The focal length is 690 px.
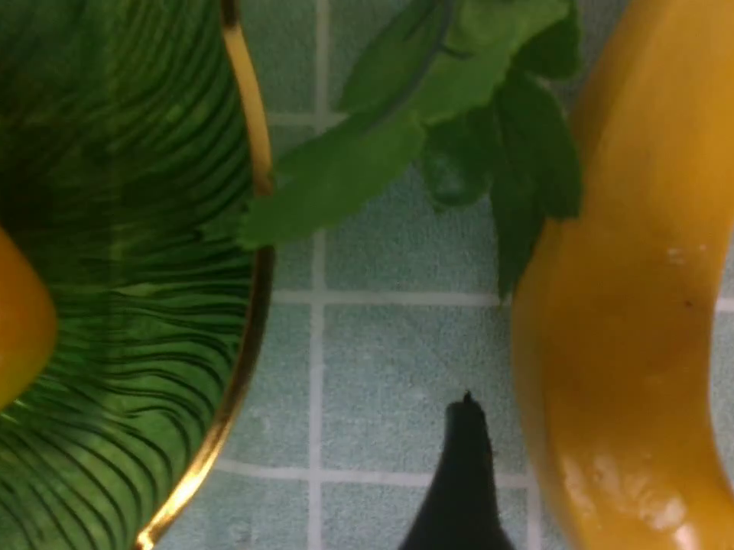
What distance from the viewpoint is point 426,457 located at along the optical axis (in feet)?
0.534

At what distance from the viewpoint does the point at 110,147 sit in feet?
0.547

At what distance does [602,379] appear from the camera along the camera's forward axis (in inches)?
5.02

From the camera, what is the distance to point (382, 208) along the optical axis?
0.534ft

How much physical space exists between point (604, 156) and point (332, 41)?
0.072 meters

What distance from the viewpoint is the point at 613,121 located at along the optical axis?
0.409 feet

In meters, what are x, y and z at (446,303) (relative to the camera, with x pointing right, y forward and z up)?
(0.019, 0.161, -0.007)

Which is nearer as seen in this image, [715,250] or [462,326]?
[715,250]

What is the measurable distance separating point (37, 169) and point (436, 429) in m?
0.115

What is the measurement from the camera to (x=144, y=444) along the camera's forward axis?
16.6 centimetres

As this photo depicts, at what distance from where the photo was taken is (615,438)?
12.8cm

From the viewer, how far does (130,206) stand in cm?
16.6

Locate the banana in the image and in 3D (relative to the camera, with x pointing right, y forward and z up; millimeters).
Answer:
[634,305], at (49, 126, -6)

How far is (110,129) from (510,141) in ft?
0.310

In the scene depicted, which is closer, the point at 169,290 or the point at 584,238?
the point at 584,238

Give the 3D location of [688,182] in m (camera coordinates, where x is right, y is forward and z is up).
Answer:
(0.058, 0.125, 0.017)

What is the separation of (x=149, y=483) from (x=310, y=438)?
4.0 centimetres
